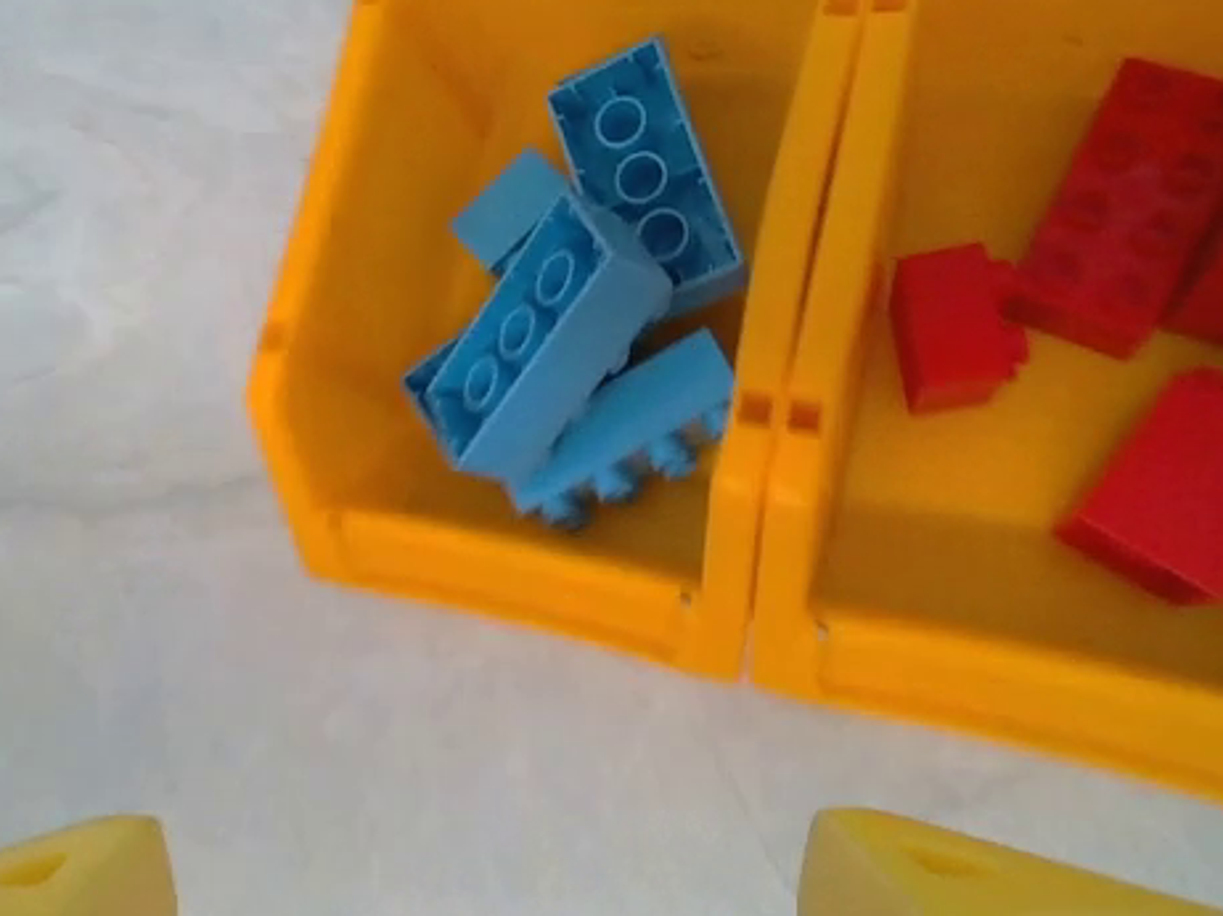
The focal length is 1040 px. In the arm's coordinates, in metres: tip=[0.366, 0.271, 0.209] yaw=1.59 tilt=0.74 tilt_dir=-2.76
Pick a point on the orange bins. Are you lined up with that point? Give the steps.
Orange bins: pixel (493, 573)
Spot straight below the gripper: (715, 764)
Gap right in the picture ~ -0.046 m
Gap up in the picture ~ 0.048 m
Picture right, in the arm's axes = (cos(yaw), sin(yaw)) = (cos(1.59), sin(1.59)) = (-0.019, 1.000)
Picture up, in the arm's axes = (-sin(yaw), cos(yaw)) = (-1.000, -0.019)
Move = gap right * picture right + gap up * picture up = -0.046 * (-0.019, 1.000) + 0.048 * (-1.000, -0.019) = (-0.047, -0.047) m
New position = tip + move = (0.366, 0.271) + (-0.047, -0.047) = (0.319, 0.224) m
Length of the move = sqrt((-0.047)**2 + (-0.047)**2) = 0.066 m
Lined up (within 0.02 m)? 0.066 >= 0.02, so no
